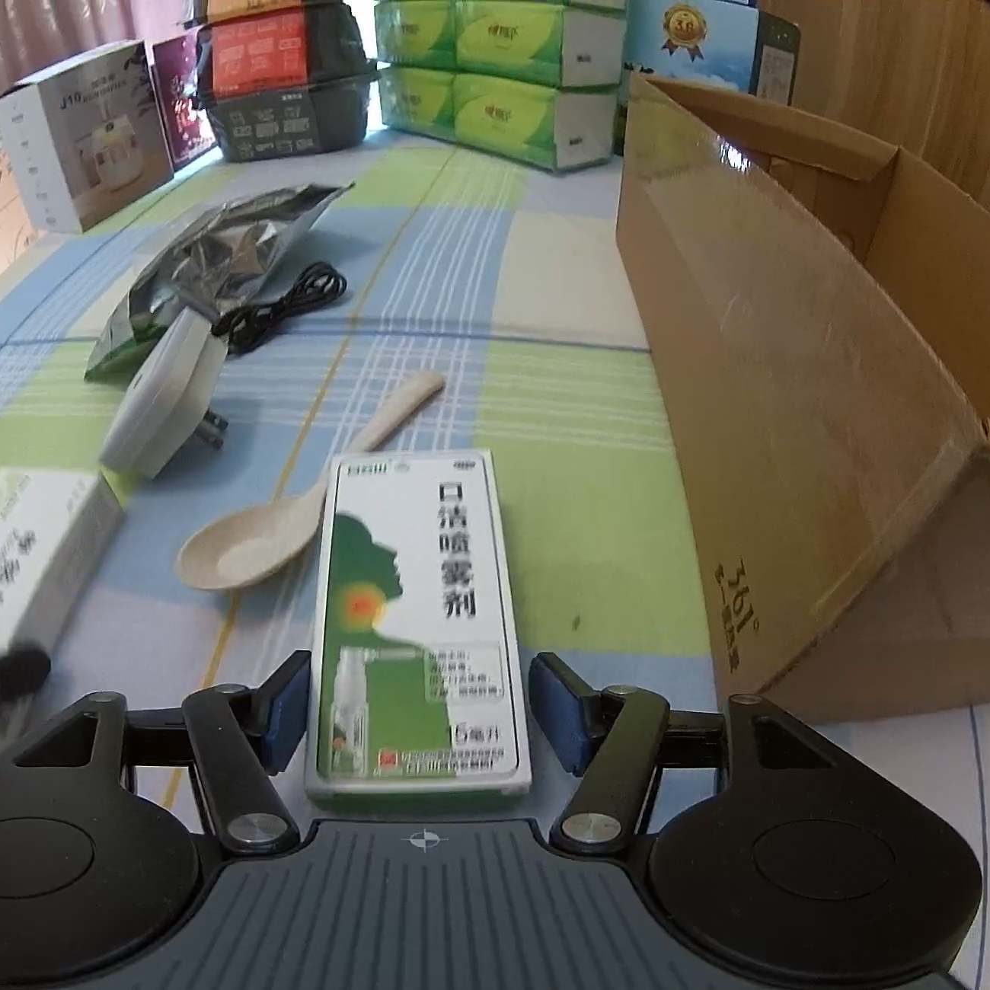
[INFO] the green spray box at (418, 706) grasp width (m): 0.049
[INFO] camera-to-cardboard box at (84, 138) distance (m): 0.386
[INFO] the green spray box at (418, 706) camera distance (m): 0.124
